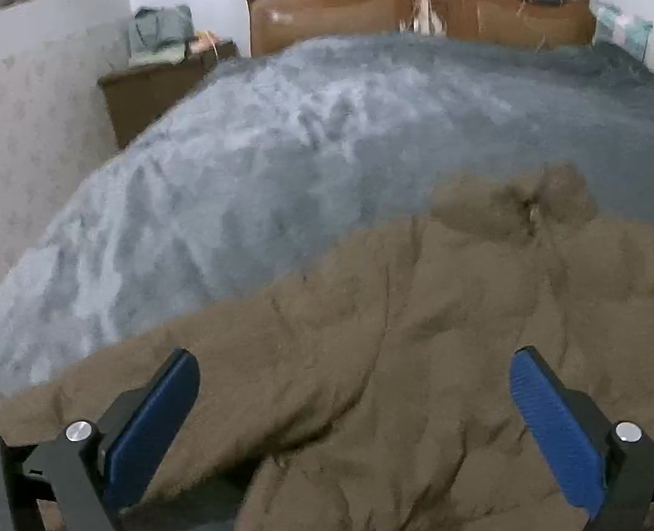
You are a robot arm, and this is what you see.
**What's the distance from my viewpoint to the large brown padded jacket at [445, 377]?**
23.6 centimetres

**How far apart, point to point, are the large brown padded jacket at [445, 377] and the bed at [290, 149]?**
51.4 centimetres

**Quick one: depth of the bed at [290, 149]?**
64.6 centimetres

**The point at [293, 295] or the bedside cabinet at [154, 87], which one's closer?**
the point at [293, 295]

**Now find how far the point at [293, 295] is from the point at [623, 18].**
190.2 centimetres

